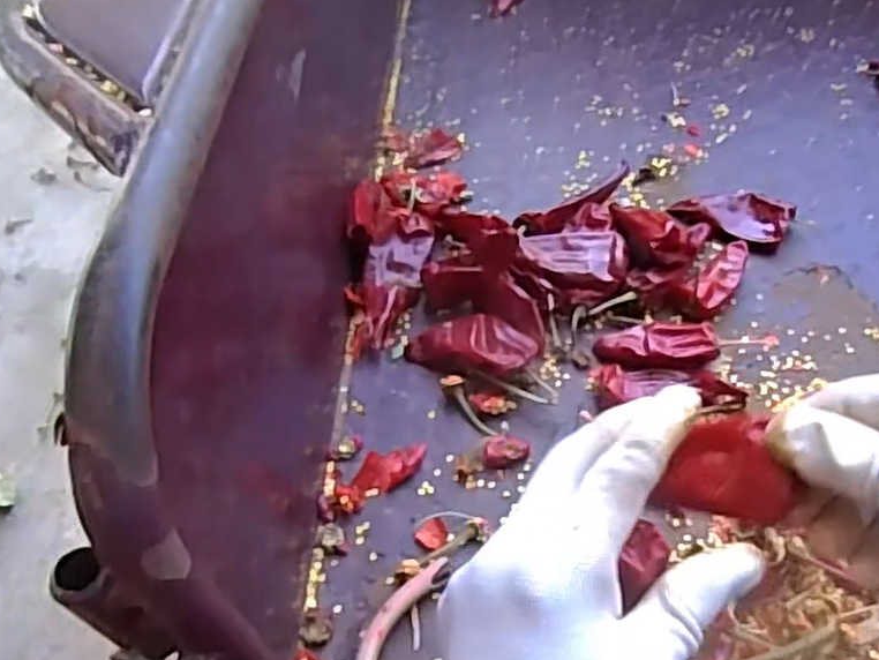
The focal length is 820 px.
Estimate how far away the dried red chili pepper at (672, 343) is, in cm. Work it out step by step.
Edges: (592, 345), (772, 345)
Physical span ~ 10.4 cm
Span in pixels = 772 - 592 = 180 px
Depth = focal length * physical span / span in pixels = 820 * 10.4 / 180 = 47.4 cm
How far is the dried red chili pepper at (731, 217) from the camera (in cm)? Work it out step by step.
Edges: (670, 205), (782, 242)
Physical span ~ 7.8 cm
Span in pixels = sqrt((782 - 670)**2 + (242 - 205)**2) = 118 px
Depth = focal length * physical span / span in pixels = 820 * 7.8 / 118 = 54.2 cm
